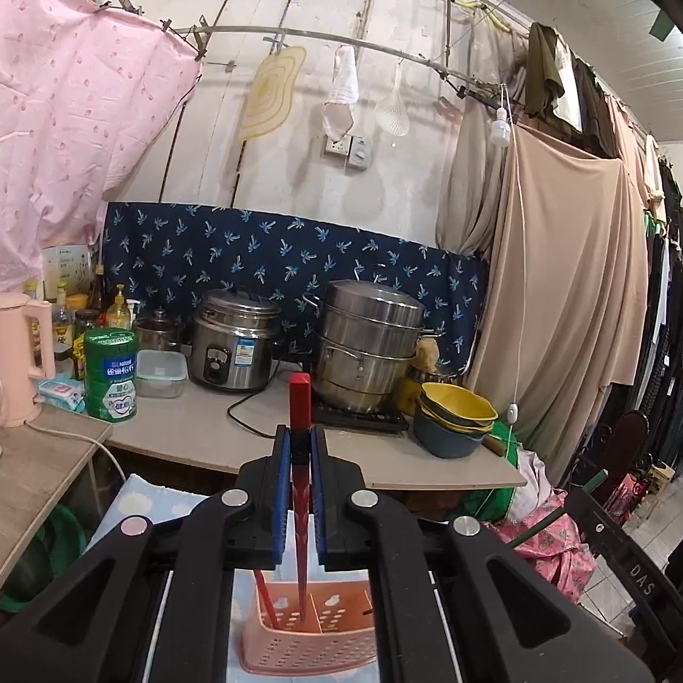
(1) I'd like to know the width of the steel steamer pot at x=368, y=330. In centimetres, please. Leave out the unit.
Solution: 25.1
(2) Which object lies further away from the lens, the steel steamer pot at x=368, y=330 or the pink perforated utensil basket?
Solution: steel steamer pot
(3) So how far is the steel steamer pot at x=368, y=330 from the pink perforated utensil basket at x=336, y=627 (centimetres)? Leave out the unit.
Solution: 63.0
